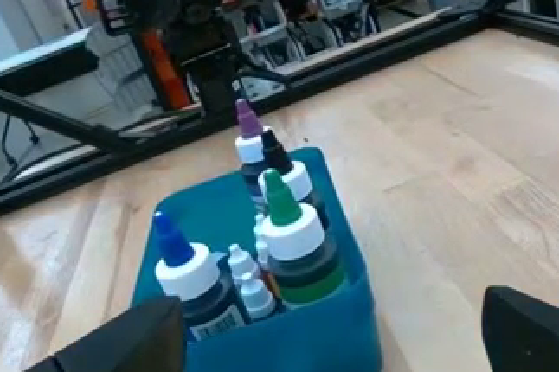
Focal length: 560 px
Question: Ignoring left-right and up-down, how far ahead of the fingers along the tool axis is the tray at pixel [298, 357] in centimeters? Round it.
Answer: Around 13cm

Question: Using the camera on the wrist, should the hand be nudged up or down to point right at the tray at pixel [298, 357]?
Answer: Down

